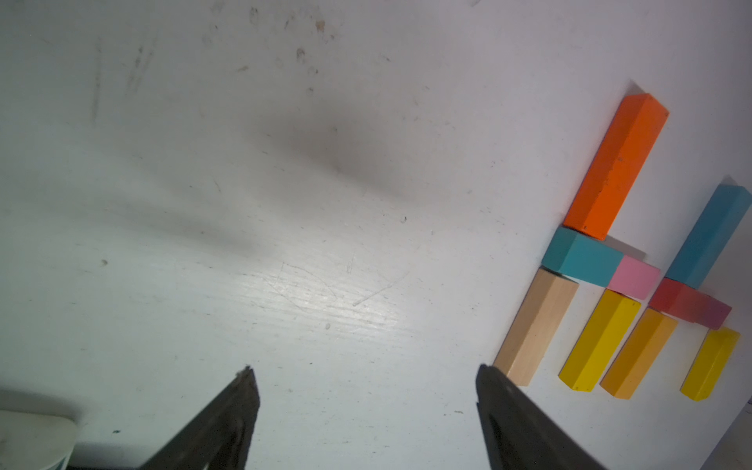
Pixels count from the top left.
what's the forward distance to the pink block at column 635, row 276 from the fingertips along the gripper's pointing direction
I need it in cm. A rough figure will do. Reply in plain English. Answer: 11 cm in the pointing direction.
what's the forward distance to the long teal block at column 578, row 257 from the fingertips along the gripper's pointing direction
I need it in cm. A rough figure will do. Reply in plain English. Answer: 10 cm in the pointing direction.
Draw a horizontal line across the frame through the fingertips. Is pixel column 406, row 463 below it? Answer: Yes.
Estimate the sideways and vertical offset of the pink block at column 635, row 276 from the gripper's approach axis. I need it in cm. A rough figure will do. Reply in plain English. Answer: In the tool frame, pointing the fingers straight at the pink block at column 635, row 276 calls for a shift of 21 cm to the right and 4 cm down.
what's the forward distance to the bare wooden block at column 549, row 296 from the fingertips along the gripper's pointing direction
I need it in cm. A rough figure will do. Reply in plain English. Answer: 9 cm in the pointing direction.
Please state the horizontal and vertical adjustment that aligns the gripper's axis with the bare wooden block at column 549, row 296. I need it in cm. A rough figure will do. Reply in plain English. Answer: You'd move 13 cm to the right and 4 cm down.
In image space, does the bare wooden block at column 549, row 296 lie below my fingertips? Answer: No.
